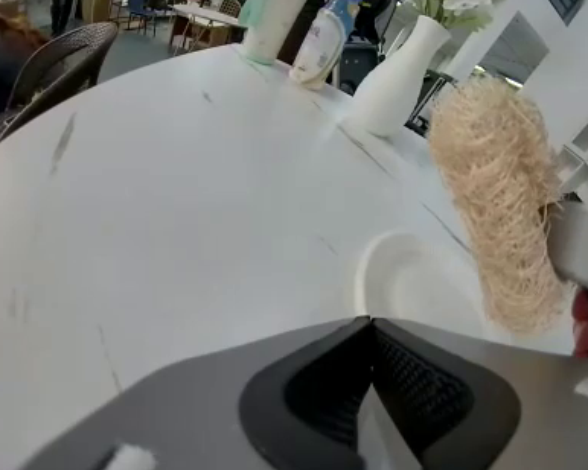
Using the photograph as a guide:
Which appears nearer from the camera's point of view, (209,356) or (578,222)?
(578,222)

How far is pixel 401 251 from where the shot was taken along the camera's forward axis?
0.176 m

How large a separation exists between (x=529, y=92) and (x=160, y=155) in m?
3.526

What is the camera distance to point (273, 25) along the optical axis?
0.317m

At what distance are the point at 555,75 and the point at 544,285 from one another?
11.383 ft

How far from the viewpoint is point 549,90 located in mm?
1204

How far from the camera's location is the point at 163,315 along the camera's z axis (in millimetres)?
100

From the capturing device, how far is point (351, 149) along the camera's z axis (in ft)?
0.883

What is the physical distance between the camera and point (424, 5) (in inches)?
8.00

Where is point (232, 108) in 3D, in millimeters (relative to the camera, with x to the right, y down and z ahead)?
(-71, -130, 230)

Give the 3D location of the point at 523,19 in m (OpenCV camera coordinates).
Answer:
(2.488, -2.592, 1.077)

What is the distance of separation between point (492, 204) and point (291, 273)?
10.8 cm

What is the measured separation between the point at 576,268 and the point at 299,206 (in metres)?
0.162

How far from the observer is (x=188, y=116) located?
19.6cm

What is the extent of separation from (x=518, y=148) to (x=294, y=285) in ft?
0.395

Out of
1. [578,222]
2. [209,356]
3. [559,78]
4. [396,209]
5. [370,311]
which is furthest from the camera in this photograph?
[559,78]

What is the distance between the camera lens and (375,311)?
132 mm

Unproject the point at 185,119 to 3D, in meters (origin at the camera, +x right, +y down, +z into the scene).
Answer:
(-0.101, -0.097, 0.191)

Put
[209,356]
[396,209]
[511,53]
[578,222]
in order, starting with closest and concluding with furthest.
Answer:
[578,222] → [209,356] → [396,209] → [511,53]

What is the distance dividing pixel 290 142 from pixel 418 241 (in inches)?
6.36

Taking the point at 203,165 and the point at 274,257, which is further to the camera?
the point at 203,165

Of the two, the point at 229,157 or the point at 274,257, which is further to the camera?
the point at 229,157

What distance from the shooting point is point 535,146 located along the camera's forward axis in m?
0.044
